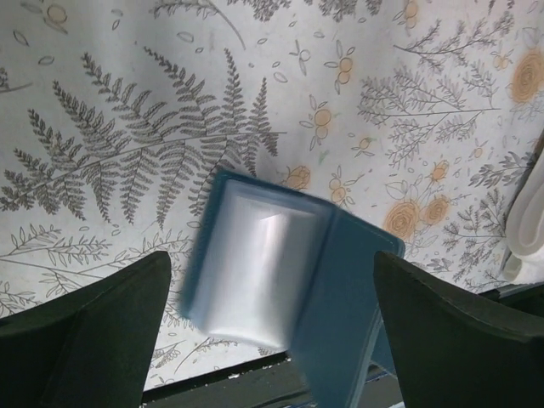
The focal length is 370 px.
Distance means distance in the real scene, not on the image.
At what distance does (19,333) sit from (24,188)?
0.496ft

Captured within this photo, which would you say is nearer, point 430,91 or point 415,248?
point 430,91

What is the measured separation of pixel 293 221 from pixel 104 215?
0.370ft

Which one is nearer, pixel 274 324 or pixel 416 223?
pixel 274 324

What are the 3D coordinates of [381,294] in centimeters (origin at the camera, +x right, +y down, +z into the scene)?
(4.2, 3.5, 13.8)

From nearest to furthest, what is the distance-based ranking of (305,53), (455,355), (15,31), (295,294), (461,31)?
(455,355) → (15,31) → (305,53) → (295,294) → (461,31)

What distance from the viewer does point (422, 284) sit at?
0.334 feet

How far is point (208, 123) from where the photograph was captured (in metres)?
0.21

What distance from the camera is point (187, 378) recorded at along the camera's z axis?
0.28m

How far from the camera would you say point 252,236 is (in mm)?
235

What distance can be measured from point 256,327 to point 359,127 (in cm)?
16.1

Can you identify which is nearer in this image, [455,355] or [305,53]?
[455,355]

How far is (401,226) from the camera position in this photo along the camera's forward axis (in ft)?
1.04

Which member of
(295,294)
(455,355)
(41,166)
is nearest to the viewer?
(455,355)

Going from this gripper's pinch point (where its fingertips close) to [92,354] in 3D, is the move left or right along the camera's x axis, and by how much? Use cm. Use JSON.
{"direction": "left", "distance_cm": 4.3}

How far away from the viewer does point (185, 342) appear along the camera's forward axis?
0.866ft

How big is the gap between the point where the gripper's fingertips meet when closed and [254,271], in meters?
0.10

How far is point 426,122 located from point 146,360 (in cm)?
26.0

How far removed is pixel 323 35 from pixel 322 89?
1.27 inches

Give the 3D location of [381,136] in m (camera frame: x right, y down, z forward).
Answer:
(0.082, -0.051, 0.272)

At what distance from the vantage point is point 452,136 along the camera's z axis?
11.96 inches

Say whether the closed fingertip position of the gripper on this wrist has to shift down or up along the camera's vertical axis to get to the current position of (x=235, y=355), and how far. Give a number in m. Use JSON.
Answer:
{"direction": "down", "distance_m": 0.100}

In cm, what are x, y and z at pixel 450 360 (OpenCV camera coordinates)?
(4.2, 3.7, 8.4)

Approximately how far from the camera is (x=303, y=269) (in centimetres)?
24.3

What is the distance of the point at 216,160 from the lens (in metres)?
0.23

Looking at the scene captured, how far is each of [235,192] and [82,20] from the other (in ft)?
0.39

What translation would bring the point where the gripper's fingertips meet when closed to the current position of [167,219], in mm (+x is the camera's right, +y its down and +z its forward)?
(-65, -11, 76)
